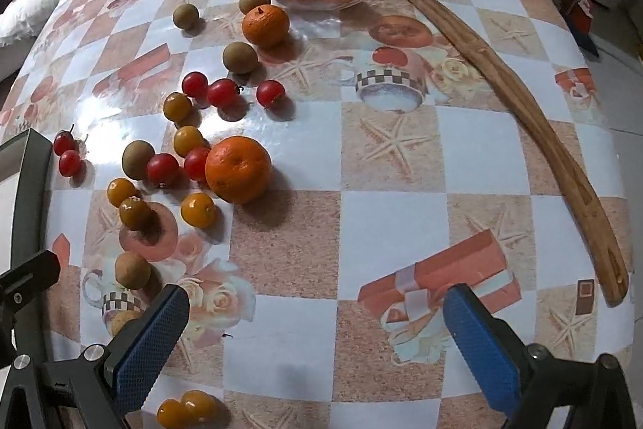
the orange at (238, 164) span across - 3.7 centimeters.
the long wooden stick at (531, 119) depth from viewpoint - 17.1 centimeters.
